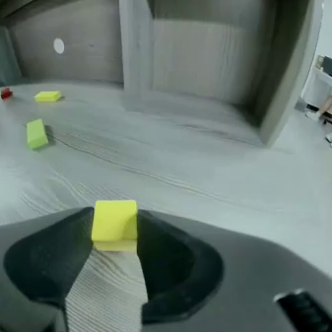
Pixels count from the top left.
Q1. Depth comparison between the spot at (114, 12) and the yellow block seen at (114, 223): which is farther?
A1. The spot at (114, 12).

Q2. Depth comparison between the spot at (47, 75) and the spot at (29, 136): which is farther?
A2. The spot at (47, 75).

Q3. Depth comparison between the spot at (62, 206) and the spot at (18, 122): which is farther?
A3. The spot at (18, 122).

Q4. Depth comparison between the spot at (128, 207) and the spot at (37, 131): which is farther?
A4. The spot at (37, 131).

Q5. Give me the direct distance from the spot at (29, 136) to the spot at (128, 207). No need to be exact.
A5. 8 inches.

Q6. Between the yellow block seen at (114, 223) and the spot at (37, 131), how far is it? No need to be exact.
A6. 8 inches.

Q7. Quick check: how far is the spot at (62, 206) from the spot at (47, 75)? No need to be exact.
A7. 21 inches.

